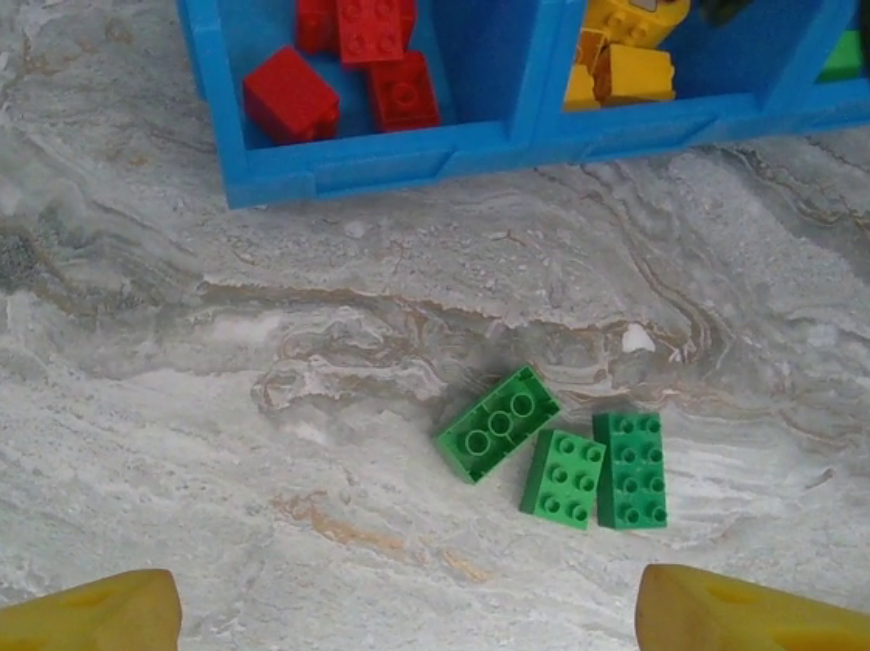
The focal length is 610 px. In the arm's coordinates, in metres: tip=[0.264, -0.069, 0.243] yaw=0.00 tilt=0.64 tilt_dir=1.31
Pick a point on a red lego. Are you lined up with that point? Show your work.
Red lego: at (369, 24)
Spot straight below the gripper: (322, 511)
Error right in the image ≈ 0.016 m
Error up in the image ≈ 0.241 m
Image right, in the arm's axes = (cos(yaw), sin(yaw)) = (cos(0.00), sin(0.00)) = (1.000, 0.000)
Image up, in the arm's axes = (-sin(yaw), cos(yaw)) = (0.000, 1.000)
Move = error right × image right + error up × image up = 0.016 × (1.000, 0.000) + 0.241 × (0.000, 1.000) = (0.016, 0.241) m
Target = tip + move = (0.264, -0.069) + (0.016, 0.241) = (0.280, 0.172) m
Length of the move = √(0.016² + 0.241²) = 0.242 m
Lined up (within 0.02 m)? 0.242 ≥ 0.02, so no
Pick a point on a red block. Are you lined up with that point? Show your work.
Red block: at (290, 101)
Spot straight below the gripper: (322, 511)
Error right in the image ≈ -0.022 m
Error up in the image ≈ 0.205 m
Image right, in the arm's axes = (cos(yaw), sin(yaw)) = (cos(0.00), sin(0.00)) = (1.000, 0.000)
Image up, in the arm's axes = (-sin(yaw), cos(yaw)) = (0.000, 1.000)
Move = error right × image right + error up × image up = -0.022 × (1.000, 0.000) + 0.205 × (0.000, 1.000) = (-0.022, 0.205) m
Target = tip + move = (0.264, -0.069) + (-0.022, 0.205) = (0.242, 0.136) m
Length of the move = √((-0.022)² + 0.205²) = 0.206 m
Lined up (within 0.02 m)? 0.206 ≥ 0.02, so no
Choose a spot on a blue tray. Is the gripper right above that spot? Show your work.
Blue tray: at (501, 55)
Spot straight below the gripper: (322, 511)
Error right in the image ≈ 0.078 m
Error up in the image ≈ 0.218 m
Image right, in the arm's axes = (cos(yaw), sin(yaw)) = (cos(0.00), sin(0.00)) = (1.000, 0.000)
Image up, in the arm's axes = (-sin(yaw), cos(yaw)) = (0.000, 1.000)
Move = error right × image right + error up × image up = 0.078 × (1.000, 0.000) + 0.218 × (0.000, 1.000) = (0.078, 0.218) m
Target = tip + move = (0.264, -0.069) + (0.078, 0.218) = (0.342, 0.149) m
Length of the move = √(0.078² + 0.218²) = 0.232 m
Lined up (within 0.02 m)? 0.232 ≥ 0.02, so no
